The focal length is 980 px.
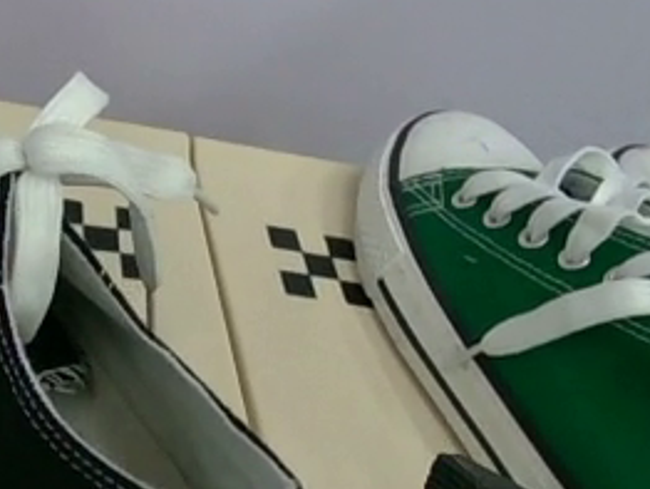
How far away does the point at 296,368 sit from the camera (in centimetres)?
31.6

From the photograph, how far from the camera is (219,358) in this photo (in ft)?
1.00

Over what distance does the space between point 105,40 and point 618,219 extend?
10.37 inches

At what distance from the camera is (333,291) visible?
35.7 cm

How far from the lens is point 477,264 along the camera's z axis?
33.5cm

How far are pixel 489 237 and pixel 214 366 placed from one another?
104 mm

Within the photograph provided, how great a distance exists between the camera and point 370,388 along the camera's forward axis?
1.066 ft

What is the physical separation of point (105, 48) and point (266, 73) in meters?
0.09

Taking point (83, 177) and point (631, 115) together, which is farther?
point (631, 115)

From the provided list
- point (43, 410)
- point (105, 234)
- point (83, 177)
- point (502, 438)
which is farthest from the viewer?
point (105, 234)

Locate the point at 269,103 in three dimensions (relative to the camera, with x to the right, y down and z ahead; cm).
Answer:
(-3.1, -7.4, 53.2)

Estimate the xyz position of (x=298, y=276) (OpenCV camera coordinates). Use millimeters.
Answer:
(-10, 12, 355)

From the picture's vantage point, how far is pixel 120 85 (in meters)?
0.49

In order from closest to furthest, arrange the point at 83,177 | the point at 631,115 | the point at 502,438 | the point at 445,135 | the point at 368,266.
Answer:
the point at 83,177 < the point at 502,438 < the point at 368,266 < the point at 445,135 < the point at 631,115

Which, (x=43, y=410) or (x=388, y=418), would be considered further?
(x=388, y=418)

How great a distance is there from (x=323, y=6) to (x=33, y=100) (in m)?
0.15

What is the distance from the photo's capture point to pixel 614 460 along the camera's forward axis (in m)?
0.28

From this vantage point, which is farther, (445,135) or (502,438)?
(445,135)

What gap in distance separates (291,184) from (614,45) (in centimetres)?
28.6

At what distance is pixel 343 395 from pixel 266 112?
0.829 feet

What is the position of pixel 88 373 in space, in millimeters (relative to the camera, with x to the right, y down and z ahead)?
(-54, 29, 218)

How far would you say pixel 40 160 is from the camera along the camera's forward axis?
0.20m

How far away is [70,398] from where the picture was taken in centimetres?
21.7
